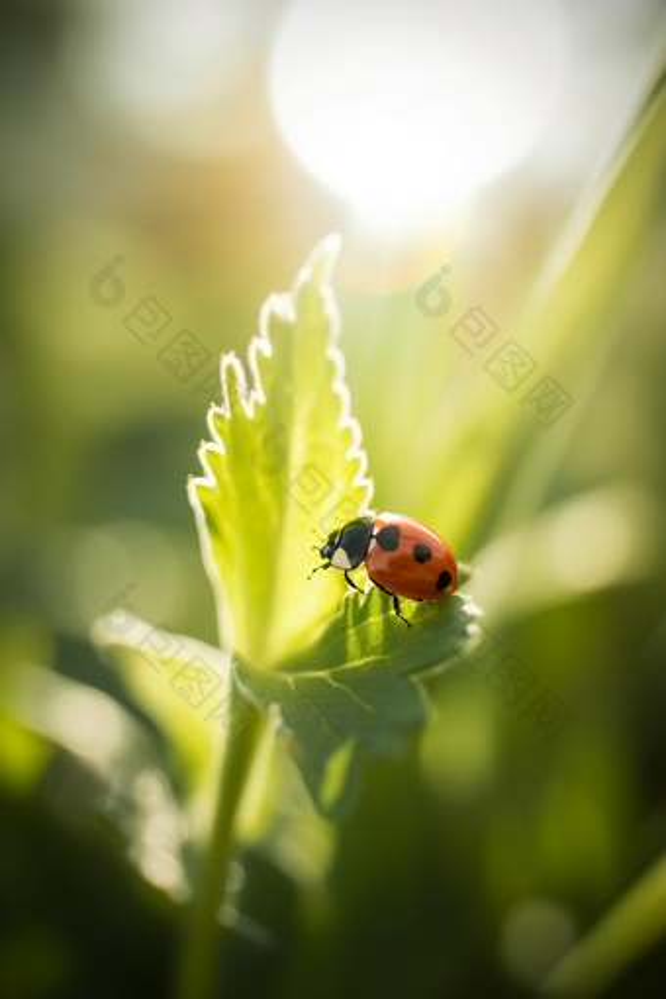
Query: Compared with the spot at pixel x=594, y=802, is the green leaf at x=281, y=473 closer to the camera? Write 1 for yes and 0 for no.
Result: 1
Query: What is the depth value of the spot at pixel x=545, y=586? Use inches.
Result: It's about 4.2 inches away.
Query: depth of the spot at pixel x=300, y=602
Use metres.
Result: That's 0.075 metres.
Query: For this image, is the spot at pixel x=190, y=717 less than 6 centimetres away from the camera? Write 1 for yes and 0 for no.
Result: 0
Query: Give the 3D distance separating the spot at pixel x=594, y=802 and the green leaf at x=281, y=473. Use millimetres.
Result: It's about 42 millimetres.
